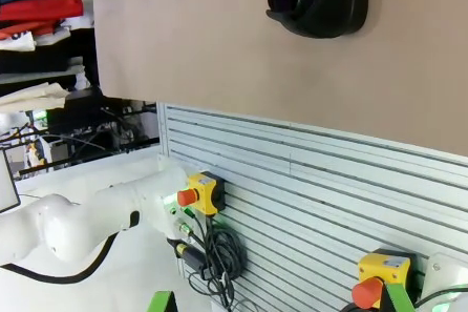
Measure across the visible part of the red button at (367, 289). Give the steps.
Physical size: about 4.2 cm
Opposite edges: (367, 278), (367, 308)
Apparent size = 308 - 278 = 30 px
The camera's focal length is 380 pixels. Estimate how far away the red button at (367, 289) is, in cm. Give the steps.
Distance = focal length * physical size / apparent size = 380 * 4.2 / 30 = 53.2 cm
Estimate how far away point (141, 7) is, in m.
0.688
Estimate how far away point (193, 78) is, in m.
0.610
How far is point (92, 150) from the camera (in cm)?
330.5
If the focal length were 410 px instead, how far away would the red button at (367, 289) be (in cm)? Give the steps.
Distance = focal length * physical size / apparent size = 410 * 4.2 / 30 = 57.4 cm
